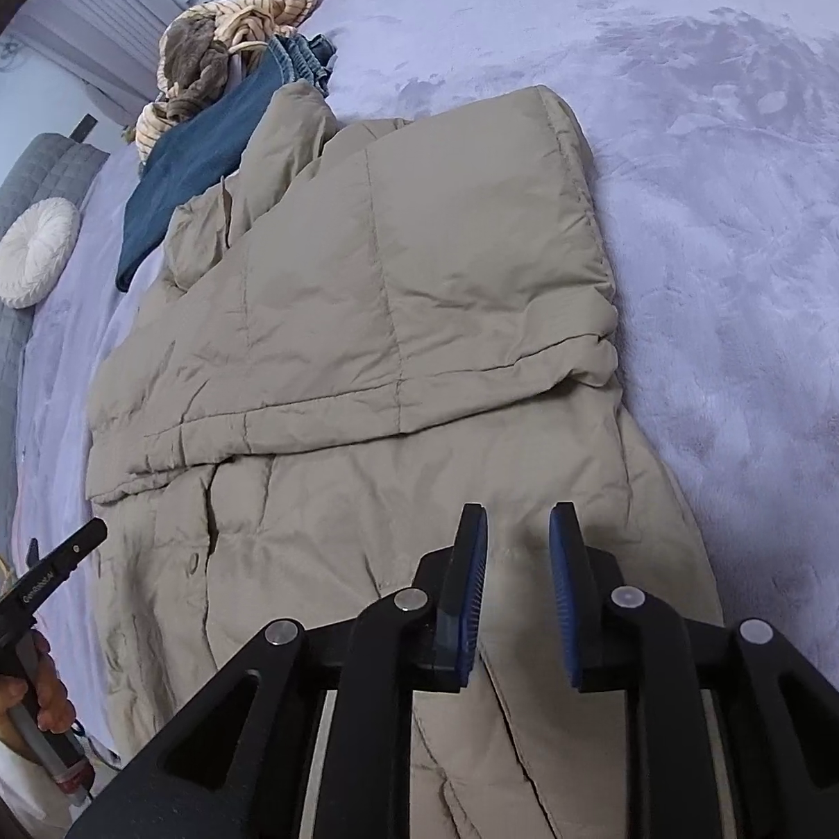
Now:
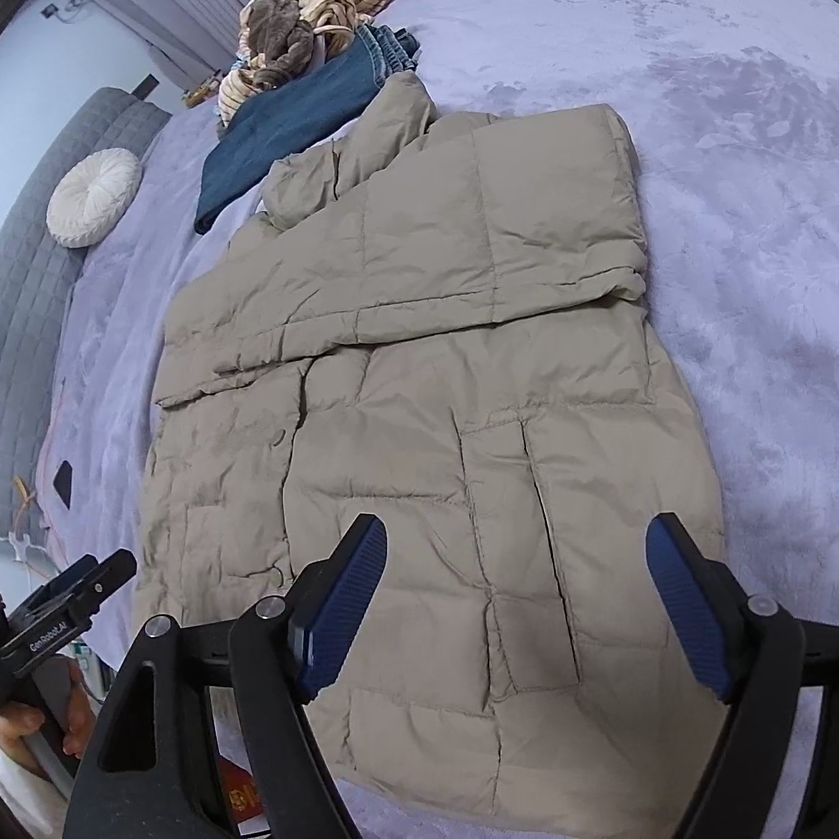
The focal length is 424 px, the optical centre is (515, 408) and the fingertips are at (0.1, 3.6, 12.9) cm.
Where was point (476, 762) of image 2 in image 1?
out of view
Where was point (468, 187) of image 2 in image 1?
[360, 228]
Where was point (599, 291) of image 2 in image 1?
[548, 380]
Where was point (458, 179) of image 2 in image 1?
[347, 218]
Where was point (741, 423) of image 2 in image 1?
[759, 543]
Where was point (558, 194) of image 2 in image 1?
[481, 226]
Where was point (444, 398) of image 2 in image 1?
[353, 539]
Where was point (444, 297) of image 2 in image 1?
[337, 395]
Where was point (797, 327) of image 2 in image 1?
[833, 393]
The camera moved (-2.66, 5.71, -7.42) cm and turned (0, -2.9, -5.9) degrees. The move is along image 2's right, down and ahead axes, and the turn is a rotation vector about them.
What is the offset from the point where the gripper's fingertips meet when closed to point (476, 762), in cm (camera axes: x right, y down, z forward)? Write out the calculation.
Same point in image 1: out of view, so can't triangulate
Depth ≈ 17.9 cm
Right of the camera ≈ -2.2 cm
Down from the camera ≈ 20.2 cm
Offset = (right, down, depth) − fingertips = (-2.2, 20.2, 17.9) − (0.1, 3.6, 12.9) = (-2.3, 16.6, 5.0) cm
Is that point where the fingertips would close? no
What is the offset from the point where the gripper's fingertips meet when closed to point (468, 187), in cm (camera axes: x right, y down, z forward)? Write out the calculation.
Same point in image 1: (360, 228)
Lens distortion: too large to triangulate
Depth ≈ 27.3 cm
Right of the camera ≈ -3.3 cm
Down from the camera ≈ -15.9 cm
Offset = (right, down, depth) − fingertips = (-3.3, -15.9, 27.3) − (0.1, 3.6, 12.9) = (-3.4, -19.5, 14.4) cm
Is that point where the fingertips would close? no
